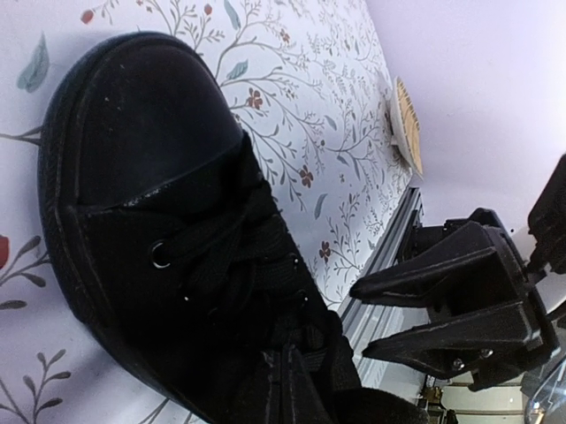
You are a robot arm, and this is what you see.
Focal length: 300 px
camera distance difference the point at 447,195 vs the point at 466,279 = 52.0 cm
further back: the point at 333,161 or the point at 30,335 = The point at 333,161
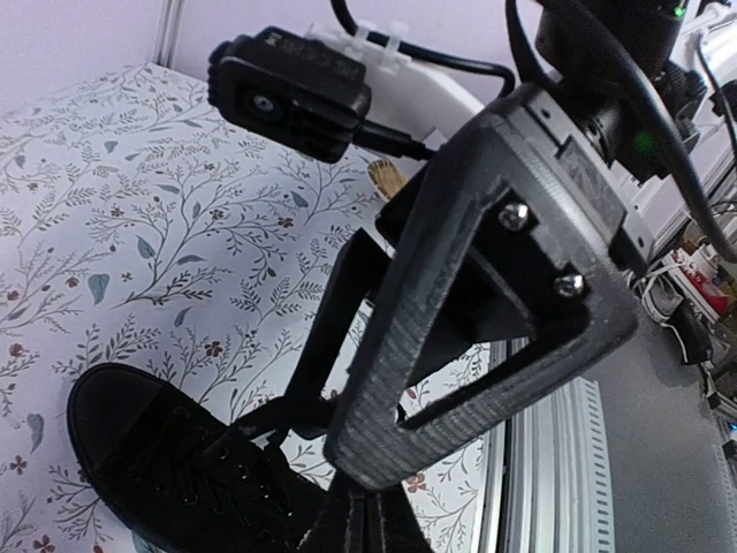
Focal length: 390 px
further back: the point at 601,112 or the point at 394,413 = The point at 601,112
